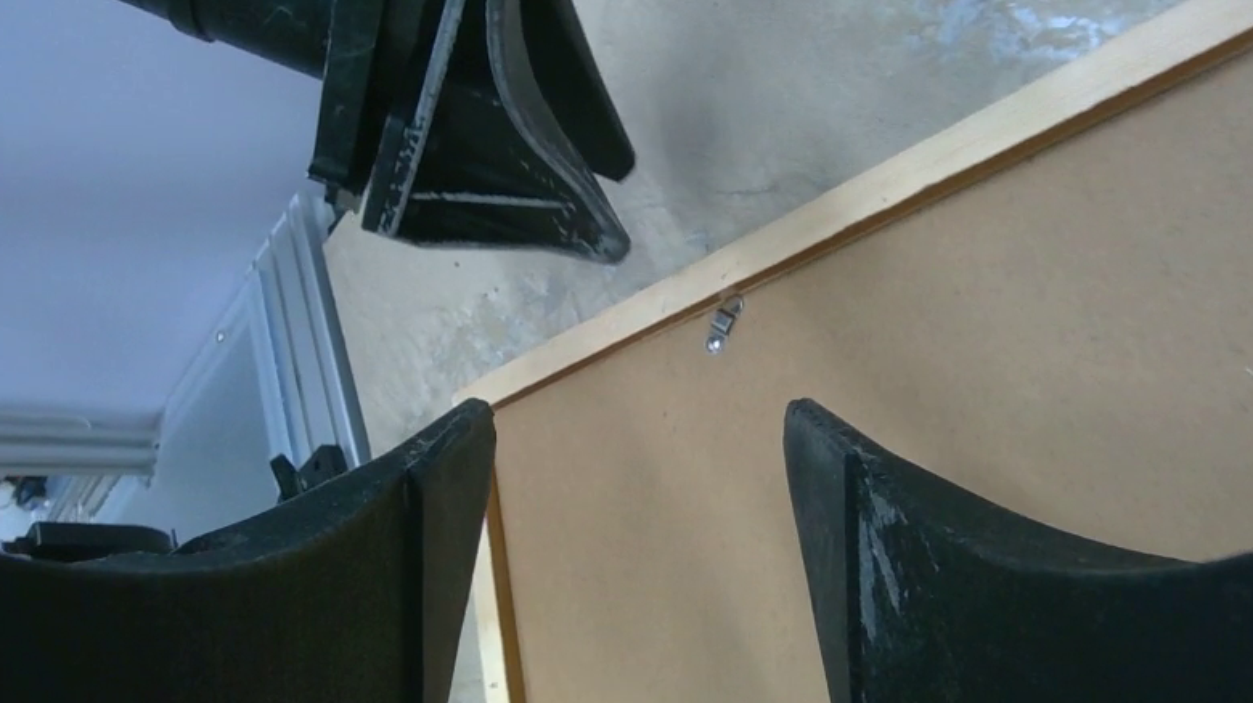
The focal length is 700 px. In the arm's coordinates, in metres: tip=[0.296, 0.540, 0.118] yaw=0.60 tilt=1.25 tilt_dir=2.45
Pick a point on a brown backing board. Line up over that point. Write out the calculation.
Brown backing board: at (1056, 334)
Where the gripper would land: (828, 447)
Error right in the image: about 0.067 m
Error up in the image: about 0.024 m
Image right, in the arm's axes = (cos(yaw), sin(yaw)) = (cos(0.60), sin(0.60)) = (0.825, 0.565)
Image up, in the arm's axes = (-sin(yaw), cos(yaw)) = (-0.565, 0.825)
Move = error right * image right + error up * image up = 0.067 * (0.825, 0.565) + 0.024 * (-0.565, 0.825) = (0.042, 0.058) m
Goal = tip + move = (0.296, 0.540) + (0.042, 0.058) = (0.338, 0.598) m
Distance to move = sqrt(0.042^2 + 0.058^2) = 0.072 m
Lined up already (within 0.02 m)? 0.072 >= 0.02, so no
